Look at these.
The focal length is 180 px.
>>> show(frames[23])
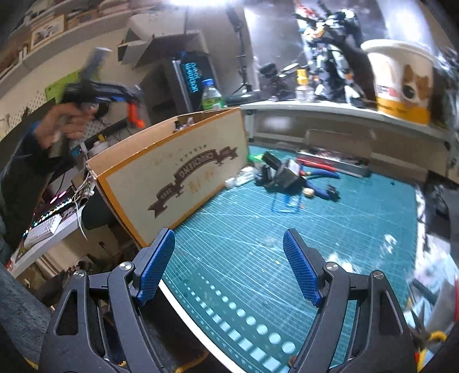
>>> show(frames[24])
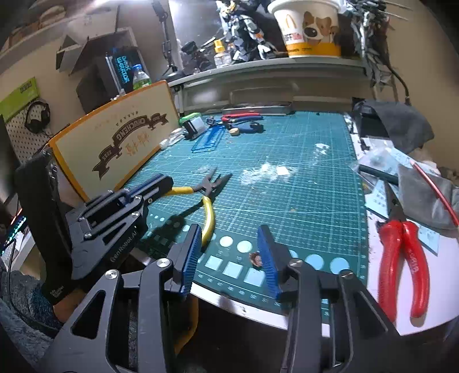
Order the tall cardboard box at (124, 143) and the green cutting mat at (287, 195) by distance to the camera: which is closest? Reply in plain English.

Between the tall cardboard box at (124, 143) and the green cutting mat at (287, 195), the one more in the foreground is the green cutting mat.

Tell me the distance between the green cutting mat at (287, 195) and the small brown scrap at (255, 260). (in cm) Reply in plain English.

The vector from the green cutting mat at (287, 195) to the small brown scrap at (255, 260) has a length of 8.5 centimeters.

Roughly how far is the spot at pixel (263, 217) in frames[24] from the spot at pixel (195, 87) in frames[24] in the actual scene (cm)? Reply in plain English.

In the real scene, the spot at pixel (263, 217) in frames[24] and the spot at pixel (195, 87) in frames[24] are separated by 59.7 centimeters, point to point.

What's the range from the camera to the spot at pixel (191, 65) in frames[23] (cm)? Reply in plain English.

In camera coordinates, the spot at pixel (191, 65) in frames[23] has a depth of 56.2 centimeters.

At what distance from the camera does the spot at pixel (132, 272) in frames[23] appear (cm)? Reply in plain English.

Seen from the camera, the spot at pixel (132, 272) in frames[23] lies at a depth of 7.0 centimeters.

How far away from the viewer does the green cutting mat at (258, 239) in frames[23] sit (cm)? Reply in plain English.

The estimated depth of the green cutting mat at (258, 239) in frames[23] from the camera is 25.7 centimeters.

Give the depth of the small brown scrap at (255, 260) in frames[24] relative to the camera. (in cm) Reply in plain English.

The small brown scrap at (255, 260) in frames[24] appears at a camera distance of 14.1 centimeters.

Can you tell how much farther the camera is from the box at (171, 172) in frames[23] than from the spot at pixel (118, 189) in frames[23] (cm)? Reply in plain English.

Measured from the camera, the box at (171, 172) in frames[23] sits behind the spot at pixel (118, 189) in frames[23] by 7.0 centimeters.

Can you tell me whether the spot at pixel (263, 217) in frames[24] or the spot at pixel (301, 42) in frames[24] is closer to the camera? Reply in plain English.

Of the spot at pixel (301, 42) in frames[24] and the spot at pixel (263, 217) in frames[24], the one nearer the lens is the spot at pixel (263, 217) in frames[24].

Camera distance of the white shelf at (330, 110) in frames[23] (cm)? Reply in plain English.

The z-distance from the camera to the white shelf at (330, 110) in frames[23] is 32.5 centimeters.

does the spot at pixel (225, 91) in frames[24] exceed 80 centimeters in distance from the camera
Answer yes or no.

No.

